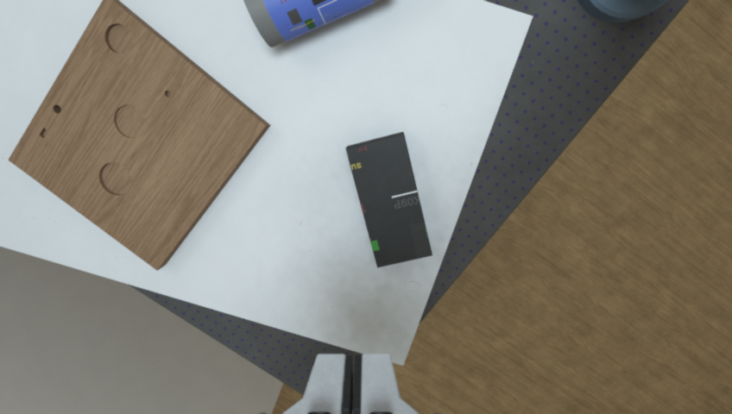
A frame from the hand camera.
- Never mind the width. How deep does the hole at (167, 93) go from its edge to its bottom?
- 5 mm
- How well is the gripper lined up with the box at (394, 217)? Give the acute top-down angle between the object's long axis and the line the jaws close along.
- 76 deg
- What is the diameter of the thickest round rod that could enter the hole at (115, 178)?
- 34 mm
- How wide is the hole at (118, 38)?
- 26 mm
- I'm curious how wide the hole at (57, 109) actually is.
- 8 mm
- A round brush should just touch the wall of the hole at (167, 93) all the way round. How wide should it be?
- 6 mm
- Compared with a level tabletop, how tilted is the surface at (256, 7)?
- 8 deg
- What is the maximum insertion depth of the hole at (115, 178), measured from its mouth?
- 5 mm
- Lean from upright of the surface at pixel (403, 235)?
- 90 deg
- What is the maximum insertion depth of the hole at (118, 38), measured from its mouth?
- 5 mm
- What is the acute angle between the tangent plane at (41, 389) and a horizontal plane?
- 90 deg
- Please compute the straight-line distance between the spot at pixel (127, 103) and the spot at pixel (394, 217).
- 282 mm
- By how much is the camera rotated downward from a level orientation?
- 76 deg
